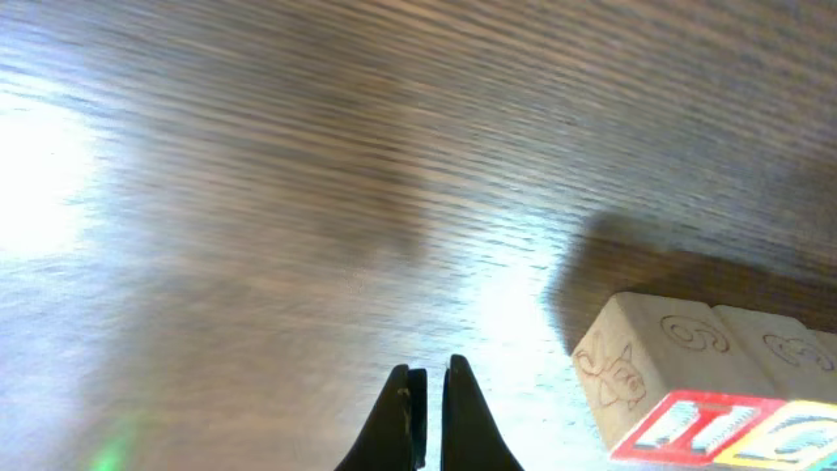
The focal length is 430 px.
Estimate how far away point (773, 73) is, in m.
0.08
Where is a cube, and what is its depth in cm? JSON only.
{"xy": [678, 391], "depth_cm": 8.7}
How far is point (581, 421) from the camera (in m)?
0.15
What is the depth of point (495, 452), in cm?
6.1
